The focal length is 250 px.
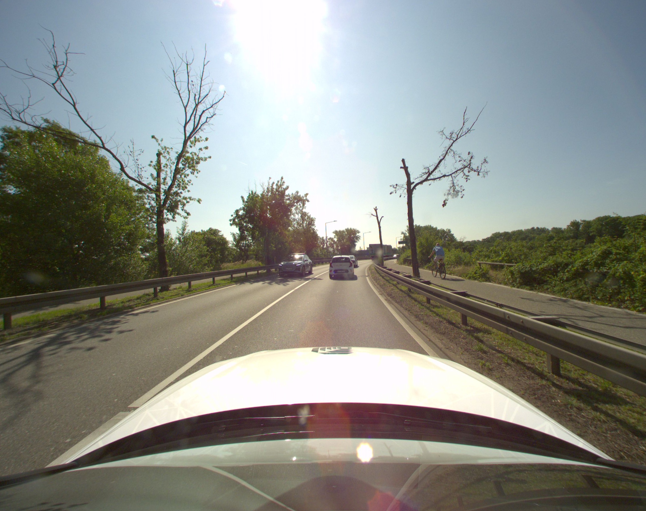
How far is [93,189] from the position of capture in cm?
1189

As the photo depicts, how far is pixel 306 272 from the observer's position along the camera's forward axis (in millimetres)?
18973

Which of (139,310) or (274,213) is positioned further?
(274,213)

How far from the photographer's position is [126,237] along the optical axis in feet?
45.5

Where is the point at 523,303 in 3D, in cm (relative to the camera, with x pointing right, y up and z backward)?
(510, -120, -613)

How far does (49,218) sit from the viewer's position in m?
12.5

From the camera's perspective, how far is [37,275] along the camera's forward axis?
33.9ft

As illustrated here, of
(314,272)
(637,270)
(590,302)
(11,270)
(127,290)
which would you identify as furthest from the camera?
(314,272)

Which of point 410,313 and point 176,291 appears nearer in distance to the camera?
point 410,313

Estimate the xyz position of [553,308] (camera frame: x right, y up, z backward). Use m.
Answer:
(5.20, -1.19, -5.43)

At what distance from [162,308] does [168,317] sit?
5.09ft

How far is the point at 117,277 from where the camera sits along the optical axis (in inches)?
532

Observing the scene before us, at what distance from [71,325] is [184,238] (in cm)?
1570

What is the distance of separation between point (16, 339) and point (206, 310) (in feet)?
11.0

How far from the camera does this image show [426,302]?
669 centimetres

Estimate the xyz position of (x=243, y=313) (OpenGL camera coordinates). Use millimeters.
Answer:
(-2086, -1491, -6511)

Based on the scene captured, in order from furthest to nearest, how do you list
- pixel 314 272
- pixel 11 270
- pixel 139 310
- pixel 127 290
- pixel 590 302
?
pixel 314 272 → pixel 11 270 → pixel 127 290 → pixel 139 310 → pixel 590 302

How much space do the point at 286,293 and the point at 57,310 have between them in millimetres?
6664

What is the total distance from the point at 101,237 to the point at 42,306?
7508mm

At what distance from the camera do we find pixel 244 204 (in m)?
19.6

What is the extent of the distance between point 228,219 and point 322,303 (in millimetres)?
15839

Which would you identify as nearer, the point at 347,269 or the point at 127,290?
the point at 127,290

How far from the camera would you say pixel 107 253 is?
1277cm
